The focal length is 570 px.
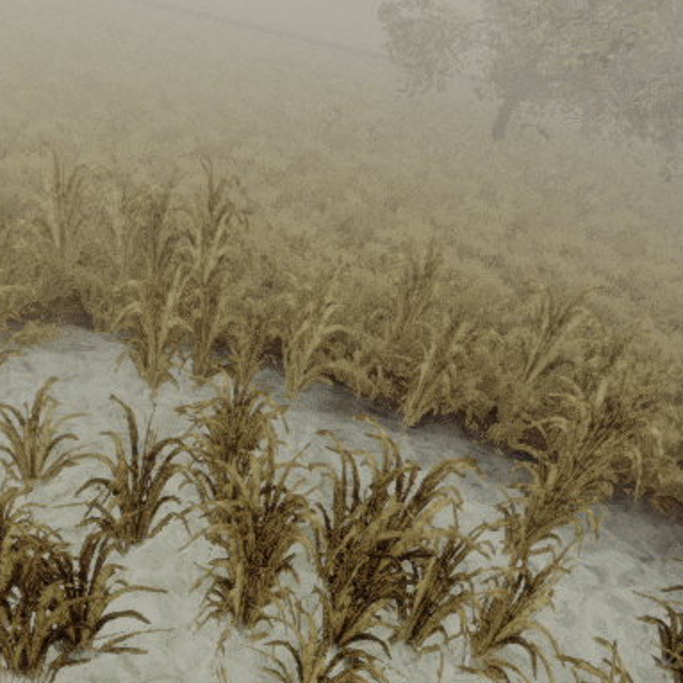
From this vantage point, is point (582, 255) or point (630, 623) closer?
point (630, 623)

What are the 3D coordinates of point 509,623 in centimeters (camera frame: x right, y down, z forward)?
(113, 193, 428)

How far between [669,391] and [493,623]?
16.4 ft

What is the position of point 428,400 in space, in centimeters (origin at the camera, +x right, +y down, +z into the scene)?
(88, 59, 620)

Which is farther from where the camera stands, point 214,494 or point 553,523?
point 553,523

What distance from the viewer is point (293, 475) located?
574 cm

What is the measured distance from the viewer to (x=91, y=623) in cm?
352

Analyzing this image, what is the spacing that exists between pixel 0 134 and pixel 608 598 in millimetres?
10816

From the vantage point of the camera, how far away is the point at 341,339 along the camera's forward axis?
747 centimetres

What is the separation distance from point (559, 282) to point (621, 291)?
160 centimetres

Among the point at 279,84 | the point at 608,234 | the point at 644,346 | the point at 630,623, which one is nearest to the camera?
the point at 630,623

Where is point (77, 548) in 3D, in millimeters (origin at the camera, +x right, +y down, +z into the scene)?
(-2197, 1697, 4648)

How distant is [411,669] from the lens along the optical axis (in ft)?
15.4

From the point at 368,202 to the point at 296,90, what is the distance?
9424mm

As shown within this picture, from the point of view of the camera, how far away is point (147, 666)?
4206 mm

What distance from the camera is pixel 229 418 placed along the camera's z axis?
471cm

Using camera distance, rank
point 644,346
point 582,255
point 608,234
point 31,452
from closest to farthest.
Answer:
point 31,452
point 644,346
point 582,255
point 608,234

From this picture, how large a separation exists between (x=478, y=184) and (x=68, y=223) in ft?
32.3

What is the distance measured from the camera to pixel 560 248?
11.9m

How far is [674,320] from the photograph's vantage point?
34.2ft

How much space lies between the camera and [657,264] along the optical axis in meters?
12.8

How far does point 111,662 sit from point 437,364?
382cm
